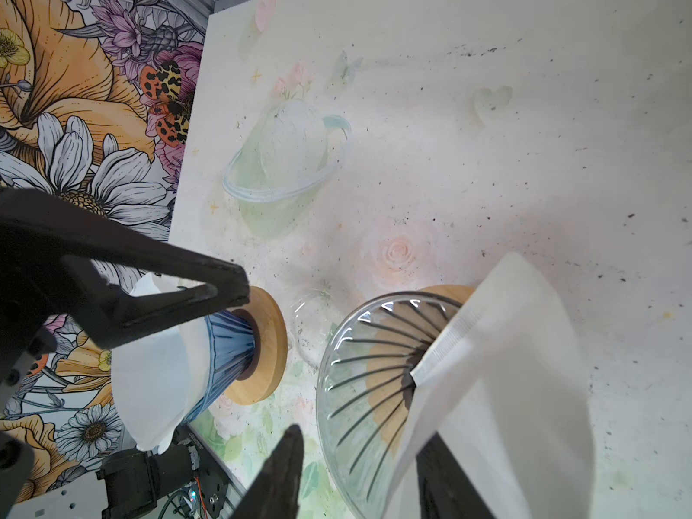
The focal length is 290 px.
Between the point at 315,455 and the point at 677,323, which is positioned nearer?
the point at 677,323

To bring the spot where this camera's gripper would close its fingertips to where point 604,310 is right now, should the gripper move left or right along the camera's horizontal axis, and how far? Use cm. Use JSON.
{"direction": "right", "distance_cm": 19.2}

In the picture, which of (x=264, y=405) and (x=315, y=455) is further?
(x=264, y=405)

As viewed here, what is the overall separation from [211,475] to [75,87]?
65.5cm

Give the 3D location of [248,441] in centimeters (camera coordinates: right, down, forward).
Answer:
(-14.6, 25.8, 43.5)

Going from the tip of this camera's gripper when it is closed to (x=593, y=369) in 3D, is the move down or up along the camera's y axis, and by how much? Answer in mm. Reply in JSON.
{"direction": "down", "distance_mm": 23}

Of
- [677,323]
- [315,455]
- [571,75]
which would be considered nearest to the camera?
[677,323]

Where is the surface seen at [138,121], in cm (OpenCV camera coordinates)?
(-41.1, -25.6, 61.5)

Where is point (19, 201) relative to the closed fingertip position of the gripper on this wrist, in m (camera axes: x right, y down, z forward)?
(-0.115, -0.074, 0.015)

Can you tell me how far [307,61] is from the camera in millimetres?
430

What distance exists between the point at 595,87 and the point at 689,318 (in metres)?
0.172

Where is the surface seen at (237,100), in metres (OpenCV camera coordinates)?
(-0.186, -0.256, 0.527)

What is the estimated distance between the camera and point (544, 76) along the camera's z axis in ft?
0.816

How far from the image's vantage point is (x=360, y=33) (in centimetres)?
37.6

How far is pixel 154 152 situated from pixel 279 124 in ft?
1.182

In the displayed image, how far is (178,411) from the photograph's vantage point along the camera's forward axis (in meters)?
0.186

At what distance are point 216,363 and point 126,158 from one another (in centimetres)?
59.4

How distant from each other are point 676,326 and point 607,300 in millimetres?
39

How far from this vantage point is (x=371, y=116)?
1.161 feet

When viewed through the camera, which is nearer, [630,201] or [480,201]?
[630,201]

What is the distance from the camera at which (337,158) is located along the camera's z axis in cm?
37.9

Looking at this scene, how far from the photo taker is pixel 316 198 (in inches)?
15.59

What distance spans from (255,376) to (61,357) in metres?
0.607

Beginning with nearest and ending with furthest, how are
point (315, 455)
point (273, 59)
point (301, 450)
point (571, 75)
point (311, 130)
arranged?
point (301, 450), point (571, 75), point (315, 455), point (311, 130), point (273, 59)

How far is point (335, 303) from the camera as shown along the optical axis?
360 millimetres

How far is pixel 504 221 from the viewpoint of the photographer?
0.256 metres

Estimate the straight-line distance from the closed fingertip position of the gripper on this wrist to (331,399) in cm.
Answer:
6.7
